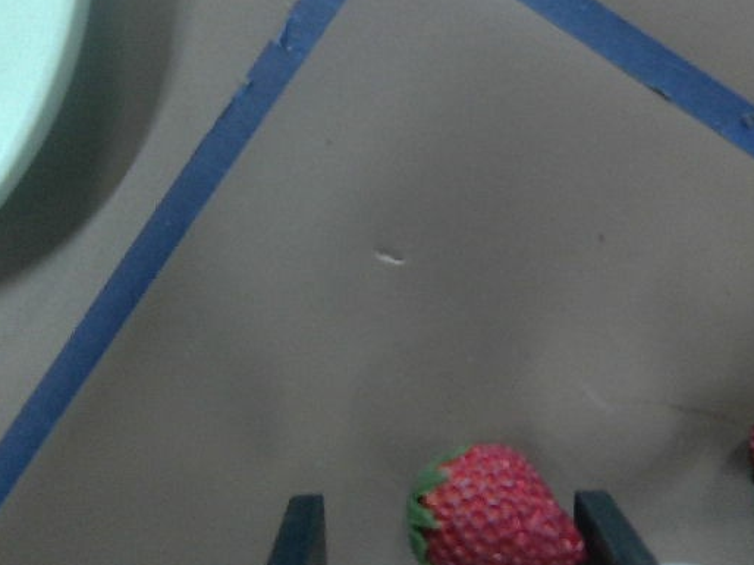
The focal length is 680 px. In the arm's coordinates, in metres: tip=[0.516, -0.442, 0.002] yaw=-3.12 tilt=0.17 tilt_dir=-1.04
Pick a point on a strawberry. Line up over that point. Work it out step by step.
Strawberry: at (490, 527)
Where the gripper would land: (448, 529)
Offset right in the picture ~ 0.009 m
Offset up in the picture ~ 0.007 m
Picture right, in the arm's axes = (cos(yaw), sin(yaw)) = (cos(-3.12), sin(-3.12)) = (-1.000, -0.022)
Picture up, in the arm's axes = (-sin(yaw), cos(yaw)) = (0.022, -1.000)
Move = offset right * picture right + offset up * picture up = 0.009 * (-1.000, -0.022) + 0.007 * (0.022, -1.000) = (-0.009, -0.007) m
New position = tip + move = (0.516, -0.442) + (-0.009, -0.007) = (0.507, -0.449) m
Length of the move = sqrt((-0.009)**2 + (-0.007)**2) = 0.011 m
Lined up before moving (within 0.02 m)? 0.011 < 0.02, so yes
